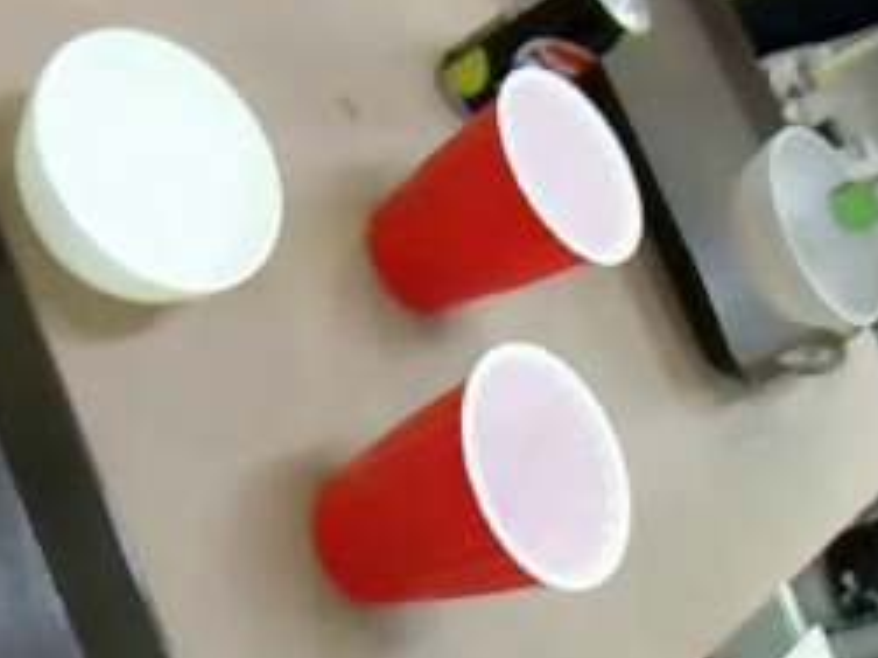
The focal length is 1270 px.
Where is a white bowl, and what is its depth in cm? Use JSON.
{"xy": [141, 162], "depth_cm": 50.2}
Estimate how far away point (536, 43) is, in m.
0.674
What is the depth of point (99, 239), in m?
0.472
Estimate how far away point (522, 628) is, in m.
0.695
